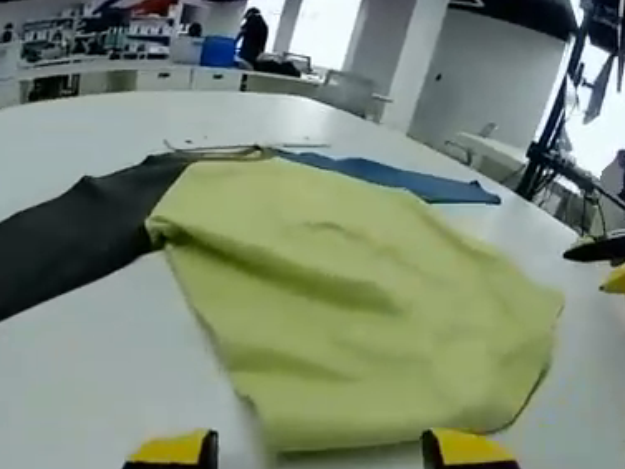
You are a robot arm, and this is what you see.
From where the picture was taken, pixel (239, 304) is about 20.1 cm away.
Comparing how far pixel (257, 395) and pixel (567, 206) are from the camera, the farther is pixel (567, 206).
The straight-line distance between pixel (569, 116) and pixel (239, 304) is 112.8 cm.
Seen from the camera, pixel (559, 368) lies at a depth of 21.6 cm.
